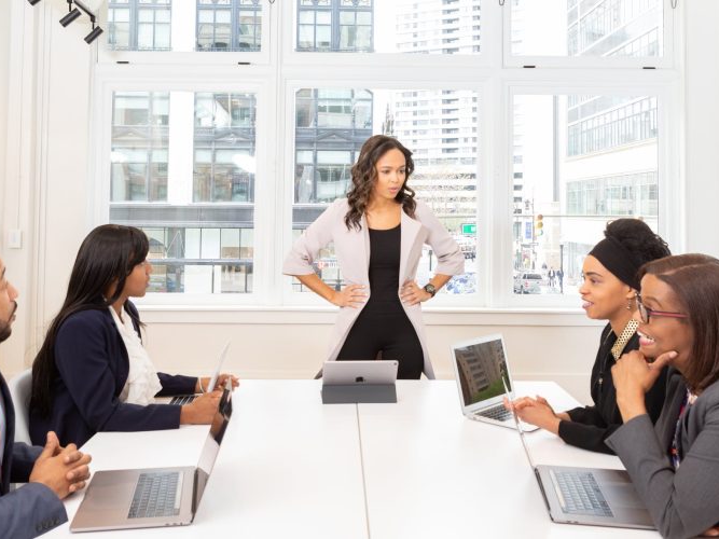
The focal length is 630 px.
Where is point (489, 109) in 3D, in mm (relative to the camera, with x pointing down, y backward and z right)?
(-1006, -3988, 819)

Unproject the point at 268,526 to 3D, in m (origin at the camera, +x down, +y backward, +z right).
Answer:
(0.50, -1.23, -0.18)

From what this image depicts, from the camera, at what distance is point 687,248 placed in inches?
154

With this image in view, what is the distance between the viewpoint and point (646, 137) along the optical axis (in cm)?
406

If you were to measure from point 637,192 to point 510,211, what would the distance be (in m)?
0.84

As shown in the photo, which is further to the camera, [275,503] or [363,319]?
[363,319]

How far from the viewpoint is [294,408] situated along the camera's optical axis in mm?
2084

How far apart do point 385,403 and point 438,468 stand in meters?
0.59

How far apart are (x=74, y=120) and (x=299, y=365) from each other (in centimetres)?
201

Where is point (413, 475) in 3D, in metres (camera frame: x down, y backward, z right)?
(0.49, -1.51, 0.13)

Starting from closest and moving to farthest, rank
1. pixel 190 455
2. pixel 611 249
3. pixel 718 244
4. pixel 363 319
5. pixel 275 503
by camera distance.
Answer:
pixel 275 503, pixel 190 455, pixel 611 249, pixel 363 319, pixel 718 244

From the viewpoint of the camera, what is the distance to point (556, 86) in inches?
158

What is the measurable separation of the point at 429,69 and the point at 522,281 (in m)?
1.46

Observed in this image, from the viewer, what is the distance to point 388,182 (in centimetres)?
286

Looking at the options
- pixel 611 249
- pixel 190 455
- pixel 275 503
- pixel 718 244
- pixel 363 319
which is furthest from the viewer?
pixel 718 244

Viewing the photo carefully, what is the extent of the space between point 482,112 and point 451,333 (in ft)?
4.61

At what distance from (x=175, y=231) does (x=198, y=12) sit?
1.38 meters

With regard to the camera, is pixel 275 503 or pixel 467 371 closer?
pixel 275 503

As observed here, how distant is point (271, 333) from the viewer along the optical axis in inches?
151

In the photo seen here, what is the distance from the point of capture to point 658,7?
402 cm

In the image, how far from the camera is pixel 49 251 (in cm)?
377

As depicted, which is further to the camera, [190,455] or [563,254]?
[563,254]

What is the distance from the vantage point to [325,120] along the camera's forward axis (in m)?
3.98
